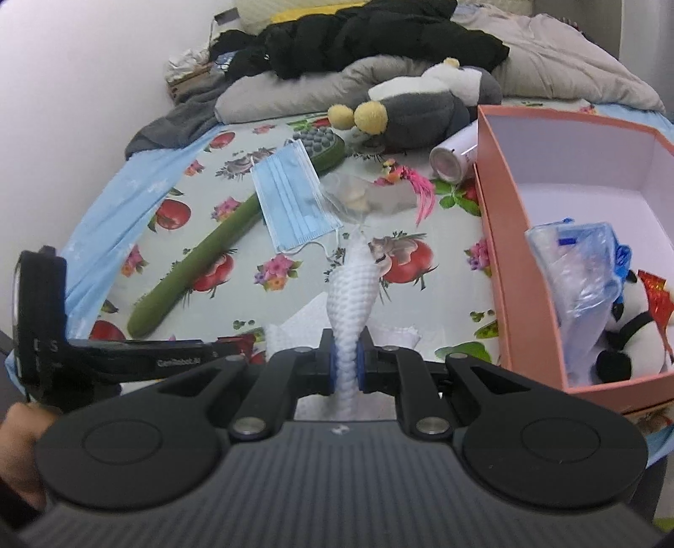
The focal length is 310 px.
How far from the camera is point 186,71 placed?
1447 mm

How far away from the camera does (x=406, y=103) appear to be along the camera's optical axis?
39.3 cm

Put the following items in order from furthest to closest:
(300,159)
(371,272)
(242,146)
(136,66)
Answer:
(136,66) > (242,146) > (300,159) > (371,272)

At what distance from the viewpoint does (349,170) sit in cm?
48.2

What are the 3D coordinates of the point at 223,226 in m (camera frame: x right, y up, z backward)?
(-0.166, 0.049, -0.415)

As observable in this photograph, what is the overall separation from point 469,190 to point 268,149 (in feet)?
1.254

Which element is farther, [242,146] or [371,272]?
[242,146]

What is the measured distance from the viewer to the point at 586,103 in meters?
0.498

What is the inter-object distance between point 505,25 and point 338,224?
3.268 ft

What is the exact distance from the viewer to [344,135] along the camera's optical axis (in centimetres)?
55.9

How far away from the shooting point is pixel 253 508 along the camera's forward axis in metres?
0.034

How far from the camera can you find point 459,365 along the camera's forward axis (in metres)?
0.084

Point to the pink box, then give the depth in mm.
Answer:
(495, 235), 289 mm

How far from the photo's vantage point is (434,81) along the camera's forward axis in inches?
17.39

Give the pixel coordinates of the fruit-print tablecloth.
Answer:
(438, 295)

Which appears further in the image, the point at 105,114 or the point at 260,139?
the point at 105,114

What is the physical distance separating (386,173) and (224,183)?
29.9 cm

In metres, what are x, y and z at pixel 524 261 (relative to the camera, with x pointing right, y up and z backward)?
(0.129, -0.001, -0.195)

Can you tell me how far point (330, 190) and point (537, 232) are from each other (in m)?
0.282
